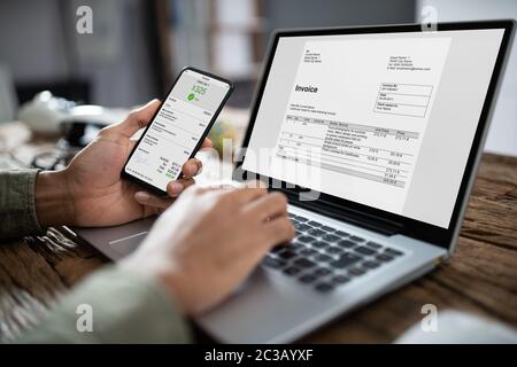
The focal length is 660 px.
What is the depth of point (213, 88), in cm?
75.6
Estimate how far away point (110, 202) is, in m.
0.740
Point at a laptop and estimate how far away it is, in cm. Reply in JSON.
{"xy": [355, 165], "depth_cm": 67.7}
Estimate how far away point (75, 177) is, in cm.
74.6
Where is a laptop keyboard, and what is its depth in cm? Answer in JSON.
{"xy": [328, 256], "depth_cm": 59.3}
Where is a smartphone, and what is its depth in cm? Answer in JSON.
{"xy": [177, 130], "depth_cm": 76.0}
